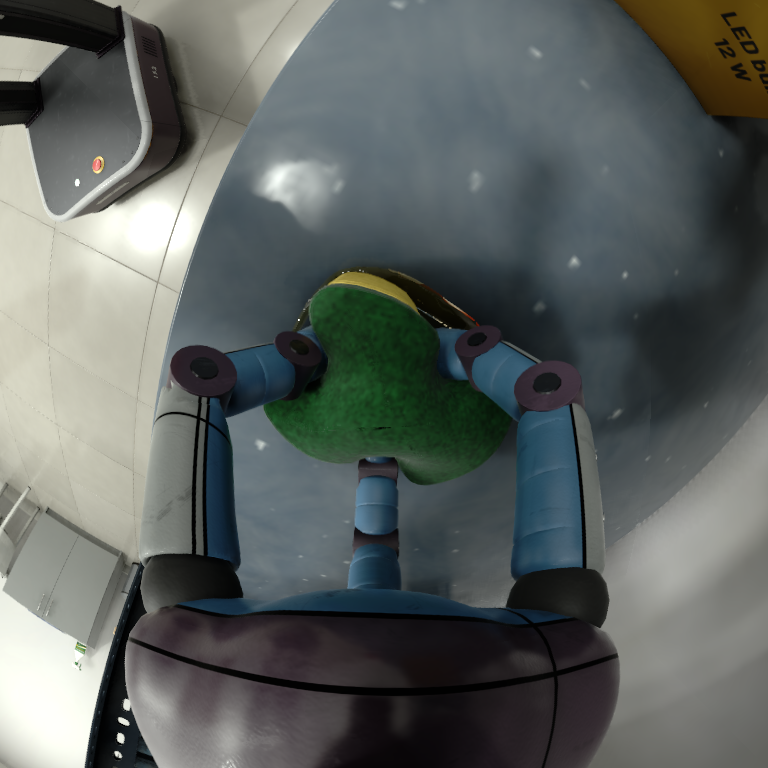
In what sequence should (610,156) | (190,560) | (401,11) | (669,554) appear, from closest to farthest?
(190,560)
(401,11)
(610,156)
(669,554)

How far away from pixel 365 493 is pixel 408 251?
0.10 m

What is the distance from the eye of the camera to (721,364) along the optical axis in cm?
14.6

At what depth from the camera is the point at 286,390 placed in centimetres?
9.7

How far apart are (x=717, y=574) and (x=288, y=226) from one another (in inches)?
16.26

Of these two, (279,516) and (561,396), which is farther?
(279,516)

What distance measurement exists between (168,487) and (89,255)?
4.768ft

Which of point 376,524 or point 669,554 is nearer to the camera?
point 376,524

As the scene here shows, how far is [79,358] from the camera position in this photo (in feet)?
3.68

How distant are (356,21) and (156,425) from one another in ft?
0.45

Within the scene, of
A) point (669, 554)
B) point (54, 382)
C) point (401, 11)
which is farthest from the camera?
point (54, 382)

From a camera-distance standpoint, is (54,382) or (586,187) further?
(54,382)

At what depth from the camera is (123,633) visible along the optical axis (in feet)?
0.66

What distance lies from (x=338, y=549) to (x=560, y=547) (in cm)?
21.6

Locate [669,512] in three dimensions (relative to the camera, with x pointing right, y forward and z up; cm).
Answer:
(29.5, 24.6, -13.3)

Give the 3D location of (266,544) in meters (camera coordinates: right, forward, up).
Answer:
(-0.089, 0.228, -0.122)

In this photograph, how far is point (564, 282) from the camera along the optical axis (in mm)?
123

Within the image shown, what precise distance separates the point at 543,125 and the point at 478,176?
1.34 inches

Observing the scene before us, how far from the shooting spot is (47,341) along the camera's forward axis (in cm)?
105.8

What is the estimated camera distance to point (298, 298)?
126 mm

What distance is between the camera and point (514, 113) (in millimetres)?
87

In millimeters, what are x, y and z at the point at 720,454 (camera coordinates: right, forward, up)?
(337, 216, -71)

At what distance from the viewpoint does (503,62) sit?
75 millimetres
